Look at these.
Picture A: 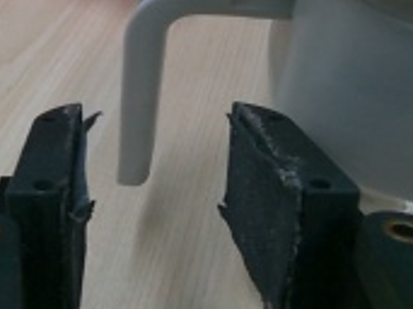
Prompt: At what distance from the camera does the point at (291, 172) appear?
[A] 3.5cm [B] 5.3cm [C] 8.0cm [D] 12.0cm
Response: C

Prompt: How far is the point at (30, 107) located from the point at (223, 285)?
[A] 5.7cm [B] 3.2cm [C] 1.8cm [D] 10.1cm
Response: D

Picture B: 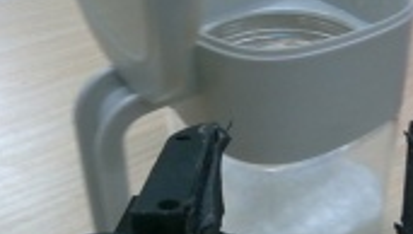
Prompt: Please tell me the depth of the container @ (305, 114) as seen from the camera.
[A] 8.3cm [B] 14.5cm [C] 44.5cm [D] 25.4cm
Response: B

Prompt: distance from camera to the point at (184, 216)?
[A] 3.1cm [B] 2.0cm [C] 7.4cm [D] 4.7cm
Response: C

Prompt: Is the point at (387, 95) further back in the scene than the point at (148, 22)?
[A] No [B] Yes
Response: B

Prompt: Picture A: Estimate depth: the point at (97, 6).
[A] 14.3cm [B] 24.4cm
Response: B

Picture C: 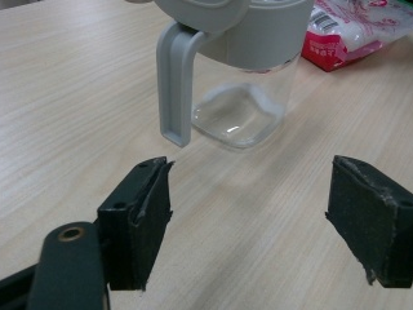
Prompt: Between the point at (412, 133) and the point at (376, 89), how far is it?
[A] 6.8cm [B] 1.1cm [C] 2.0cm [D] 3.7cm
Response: A

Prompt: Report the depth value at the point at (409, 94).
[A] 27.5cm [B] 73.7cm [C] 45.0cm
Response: A

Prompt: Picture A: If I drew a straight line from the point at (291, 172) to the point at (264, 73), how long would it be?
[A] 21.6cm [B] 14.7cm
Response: B

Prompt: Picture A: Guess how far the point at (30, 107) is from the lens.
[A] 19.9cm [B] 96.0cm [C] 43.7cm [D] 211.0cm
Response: A

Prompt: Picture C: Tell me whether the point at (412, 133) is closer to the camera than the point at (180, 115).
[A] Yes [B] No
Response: B

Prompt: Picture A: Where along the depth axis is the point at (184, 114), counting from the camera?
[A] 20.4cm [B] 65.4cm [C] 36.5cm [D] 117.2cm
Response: A

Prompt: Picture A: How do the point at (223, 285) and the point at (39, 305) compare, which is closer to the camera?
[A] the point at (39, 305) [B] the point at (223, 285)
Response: A

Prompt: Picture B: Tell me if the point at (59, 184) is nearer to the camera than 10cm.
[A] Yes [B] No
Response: B

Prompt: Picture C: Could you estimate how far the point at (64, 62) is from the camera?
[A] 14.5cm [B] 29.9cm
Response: B

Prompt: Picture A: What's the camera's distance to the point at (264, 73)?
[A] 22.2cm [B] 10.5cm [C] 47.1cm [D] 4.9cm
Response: A

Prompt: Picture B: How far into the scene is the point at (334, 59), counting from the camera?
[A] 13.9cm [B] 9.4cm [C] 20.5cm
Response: A

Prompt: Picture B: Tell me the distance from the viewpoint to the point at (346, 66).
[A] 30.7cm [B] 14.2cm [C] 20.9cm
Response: B

